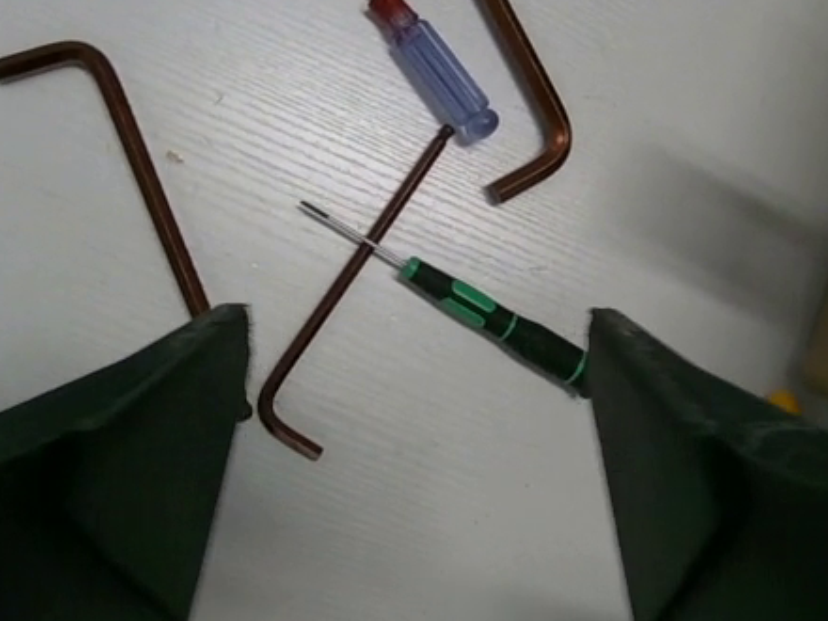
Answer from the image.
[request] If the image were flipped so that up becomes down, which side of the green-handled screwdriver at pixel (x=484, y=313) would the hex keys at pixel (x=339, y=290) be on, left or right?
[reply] left
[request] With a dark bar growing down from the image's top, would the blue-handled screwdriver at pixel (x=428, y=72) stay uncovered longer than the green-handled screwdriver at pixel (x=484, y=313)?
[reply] no
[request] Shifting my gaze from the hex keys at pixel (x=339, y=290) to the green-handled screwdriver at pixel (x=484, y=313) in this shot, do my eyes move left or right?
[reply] right
